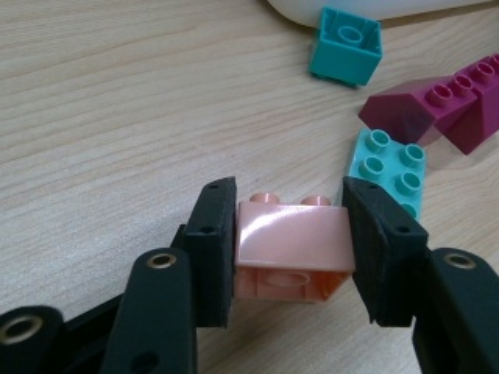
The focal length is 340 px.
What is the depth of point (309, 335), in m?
0.110
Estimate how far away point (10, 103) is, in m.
0.136
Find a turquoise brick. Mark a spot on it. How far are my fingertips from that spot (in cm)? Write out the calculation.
Where the fingertips would meet: at (286, 206), depth: about 11.2 cm
Turquoise brick: at (389, 165), depth: about 14.3 cm
Forward = object depth - fingertip depth = 14.3 - 11.2 = 3.1 cm
Right of the fingertips: about 4.6 cm
Down from the fingertips: about -1.5 cm
Distance = sqrt(forward^2 + right^2 + down^2) = sqrt(3.1^2 + 4.6^2 + (-1.5)^2) = 5.7 cm
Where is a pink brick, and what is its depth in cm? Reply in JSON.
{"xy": [292, 243], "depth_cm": 8.8}
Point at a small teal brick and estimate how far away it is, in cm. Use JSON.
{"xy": [346, 53], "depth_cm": 16.3}
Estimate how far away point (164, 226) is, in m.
0.121
